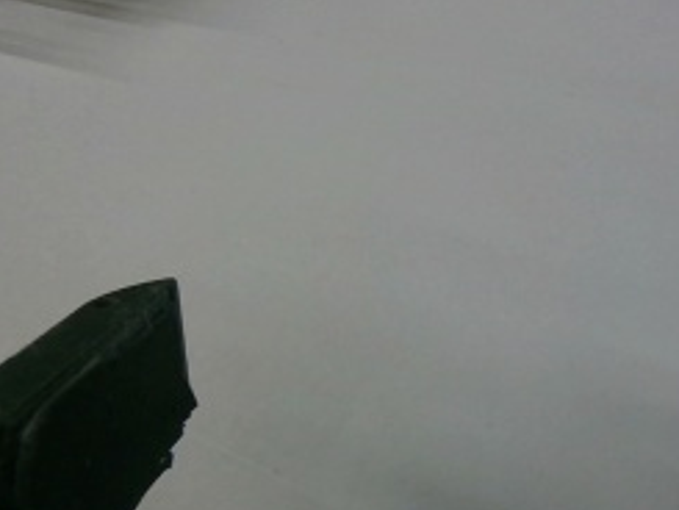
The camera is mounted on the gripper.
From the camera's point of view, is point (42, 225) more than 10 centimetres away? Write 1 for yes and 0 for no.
1

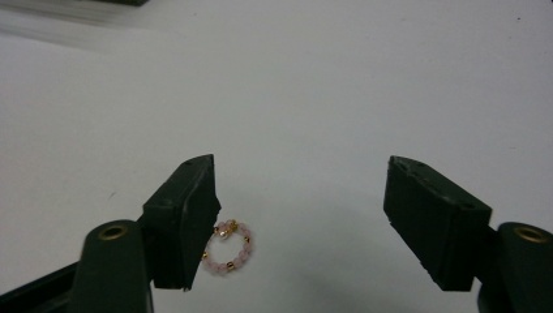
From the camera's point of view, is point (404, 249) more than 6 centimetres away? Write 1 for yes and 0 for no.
1

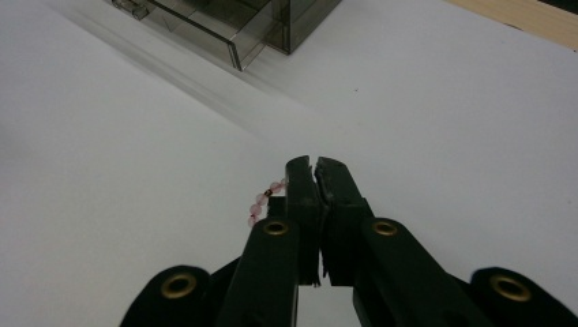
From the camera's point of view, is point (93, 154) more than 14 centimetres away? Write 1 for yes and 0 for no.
1

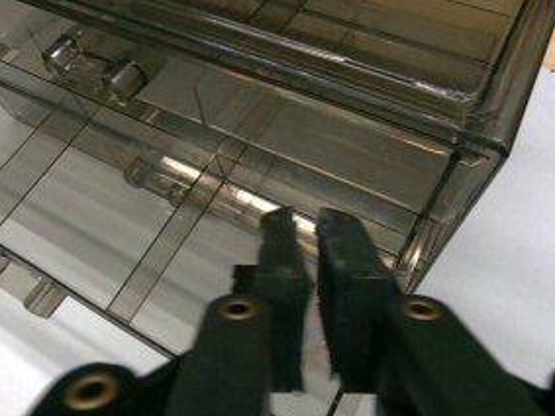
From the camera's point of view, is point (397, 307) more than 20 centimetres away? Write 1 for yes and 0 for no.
0

